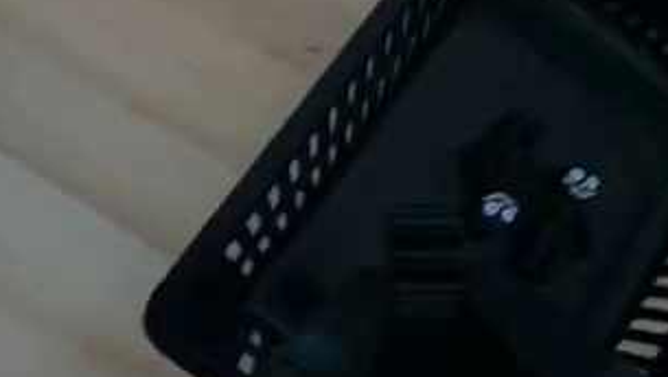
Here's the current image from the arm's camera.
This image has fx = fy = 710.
Depth reading at the spot at pixel (112,1), in m? Answer in a sentence.
Answer:
The depth is 0.191 meters.
depth from camera for the spot at pixel (456,14)
(in m) Tell me briefly.
Answer:
Around 0.199 meters.
Distance of the spot at pixel (189,90) relative to the spot at pixel (79,253), in m? Tell me briefly.
Answer:
0.050 meters
In this picture, how far from the camera is the spot at pixel (520,93), in m? Answer in a sentence.
Answer:
The depth is 0.200 meters.
